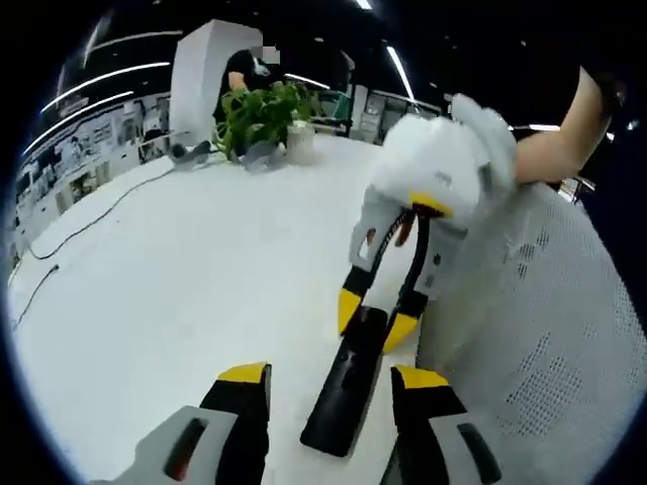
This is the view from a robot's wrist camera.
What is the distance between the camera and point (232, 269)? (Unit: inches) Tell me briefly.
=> Somewhere near 9.7 inches.
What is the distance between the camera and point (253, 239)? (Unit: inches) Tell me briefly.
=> Somewhere near 11.7 inches.
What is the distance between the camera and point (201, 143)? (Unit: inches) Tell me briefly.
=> Somewhere near 20.0 inches.
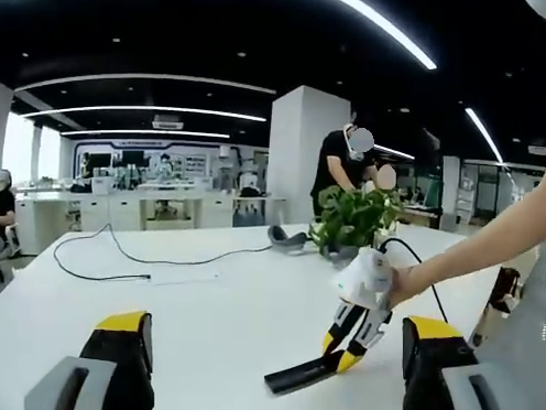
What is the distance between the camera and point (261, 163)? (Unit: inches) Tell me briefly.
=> Somewhere near 185.5 inches.
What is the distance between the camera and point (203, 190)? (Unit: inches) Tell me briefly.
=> Somewhere near 126.2 inches.
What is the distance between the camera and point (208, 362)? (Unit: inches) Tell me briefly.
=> Somewhere near 12.1 inches.
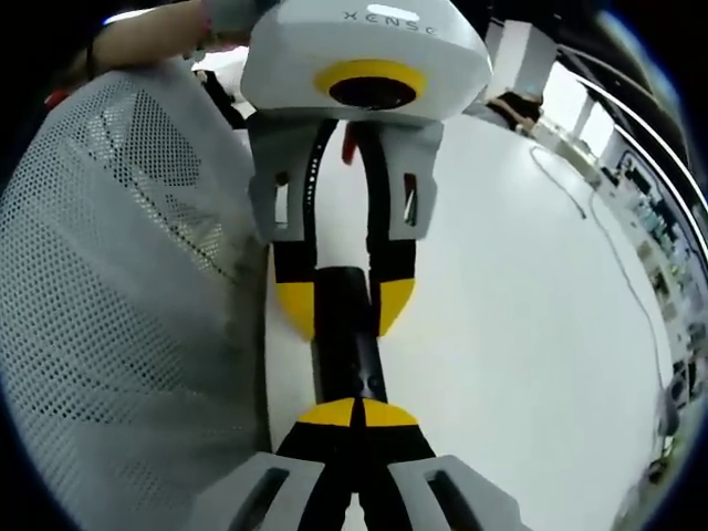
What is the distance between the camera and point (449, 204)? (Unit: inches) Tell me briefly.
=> Somewhere near 9.8 inches.
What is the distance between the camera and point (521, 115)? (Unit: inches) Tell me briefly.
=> Somewhere near 50.0 inches.
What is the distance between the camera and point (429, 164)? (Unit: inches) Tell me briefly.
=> Somewhere near 3.9 inches.
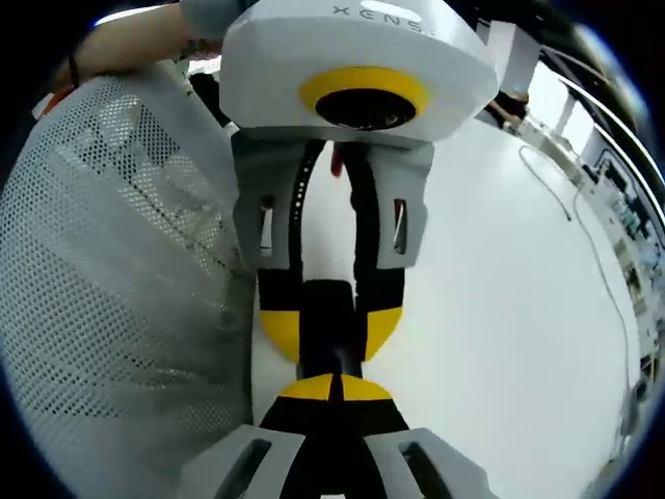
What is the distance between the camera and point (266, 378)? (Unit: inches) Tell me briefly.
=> Somewhere near 5.3 inches.
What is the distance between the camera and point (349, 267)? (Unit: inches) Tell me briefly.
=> Somewhere near 7.2 inches.
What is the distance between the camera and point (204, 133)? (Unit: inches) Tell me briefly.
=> Somewhere near 5.7 inches.
